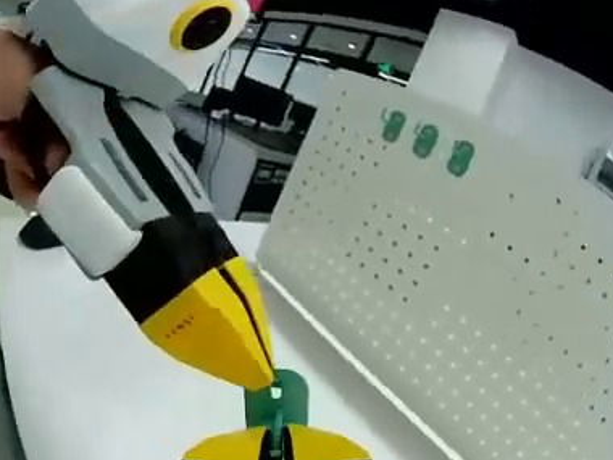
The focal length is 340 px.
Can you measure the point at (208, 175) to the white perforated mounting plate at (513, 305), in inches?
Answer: Straight line: 96.4 inches.
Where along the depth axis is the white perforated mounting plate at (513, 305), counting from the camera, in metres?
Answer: 0.331 metres, roughly.
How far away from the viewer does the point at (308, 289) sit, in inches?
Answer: I'd say 20.7 inches.
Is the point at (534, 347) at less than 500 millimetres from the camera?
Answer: Yep
